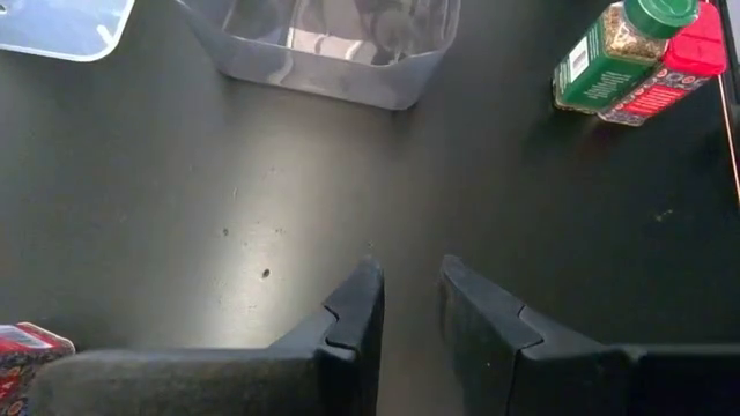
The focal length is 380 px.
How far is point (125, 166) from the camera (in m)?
0.299
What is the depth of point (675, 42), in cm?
27.8
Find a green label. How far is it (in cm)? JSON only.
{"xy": [597, 76], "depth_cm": 30.7}
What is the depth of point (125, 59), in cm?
32.3
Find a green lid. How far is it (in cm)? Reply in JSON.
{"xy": [659, 17], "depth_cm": 25.1}
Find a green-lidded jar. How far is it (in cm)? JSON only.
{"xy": [618, 52], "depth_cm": 28.1}
